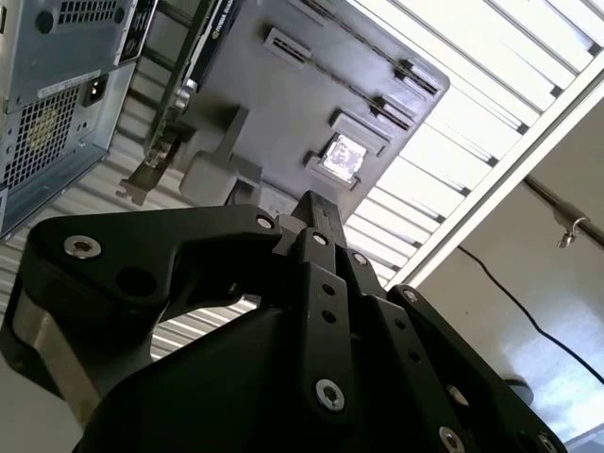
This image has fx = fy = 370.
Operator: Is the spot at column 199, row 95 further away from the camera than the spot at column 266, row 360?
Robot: yes
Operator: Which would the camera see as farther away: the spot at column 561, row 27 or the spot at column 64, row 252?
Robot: the spot at column 561, row 27
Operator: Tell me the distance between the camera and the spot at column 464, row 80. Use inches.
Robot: 13.1 inches
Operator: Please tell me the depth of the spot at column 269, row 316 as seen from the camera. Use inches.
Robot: 3.3 inches
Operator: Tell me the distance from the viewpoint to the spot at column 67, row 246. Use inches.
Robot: 2.7 inches
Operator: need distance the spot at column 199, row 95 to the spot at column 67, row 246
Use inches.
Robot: 11.5 inches
